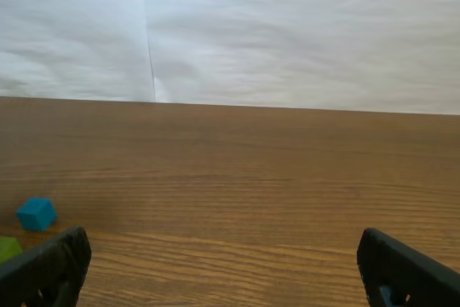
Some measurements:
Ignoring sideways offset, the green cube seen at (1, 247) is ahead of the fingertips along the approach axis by 11.9 centimetres.
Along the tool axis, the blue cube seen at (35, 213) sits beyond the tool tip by 17.0 centimetres.
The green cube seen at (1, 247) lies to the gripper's left.
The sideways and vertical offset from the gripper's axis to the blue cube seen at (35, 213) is 21.7 centimetres left and 13.3 centimetres down.
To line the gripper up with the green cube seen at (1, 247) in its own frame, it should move 21.9 centimetres left and 13.3 centimetres down.
